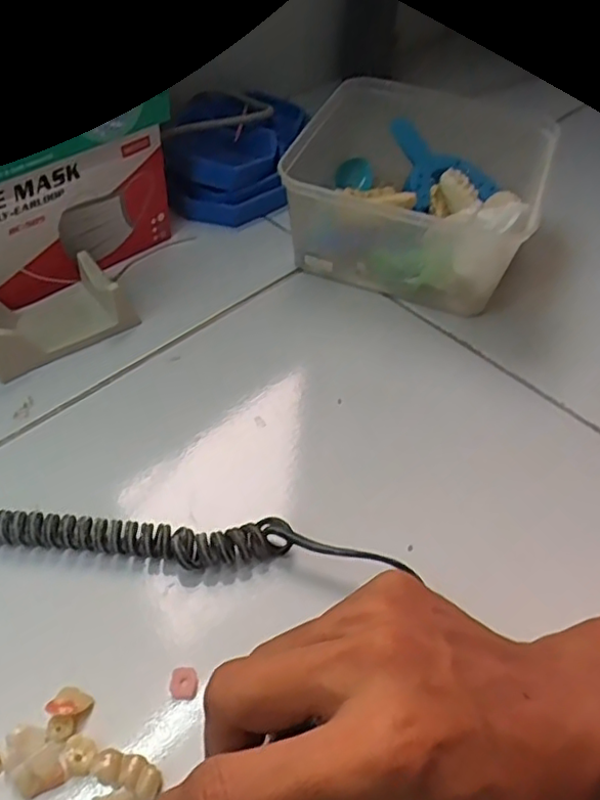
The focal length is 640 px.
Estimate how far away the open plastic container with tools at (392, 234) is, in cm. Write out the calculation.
Edges: (280, 161), (538, 224)
Actual size ≈ 18.0 cm
Apparent size = √((538 − 280)² + (224 − 161)²) = 266 px
Distance from the camera = focal length × actual size ÷ apparent size = 640 × 18.0 ÷ 266 = 43.3 cm
